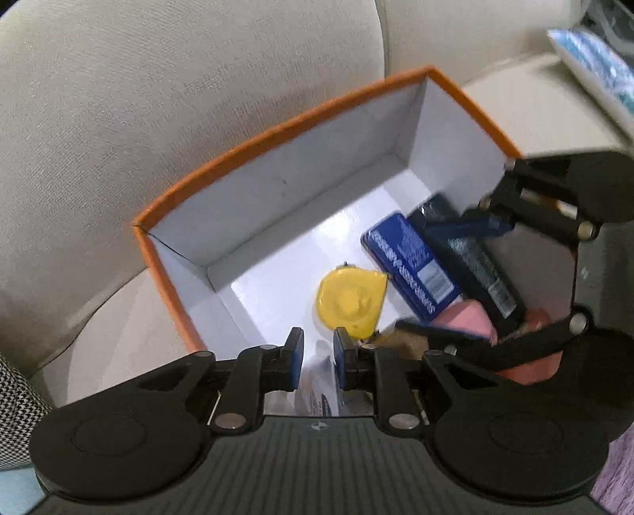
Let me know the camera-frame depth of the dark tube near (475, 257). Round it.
Roughly 0.22m
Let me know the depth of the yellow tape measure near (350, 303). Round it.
Roughly 0.21m
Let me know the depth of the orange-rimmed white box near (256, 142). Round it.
Roughly 0.16m
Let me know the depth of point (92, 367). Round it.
Roughly 0.23m
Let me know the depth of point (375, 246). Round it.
Roughly 0.23m
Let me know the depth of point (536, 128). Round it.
Roughly 0.30m
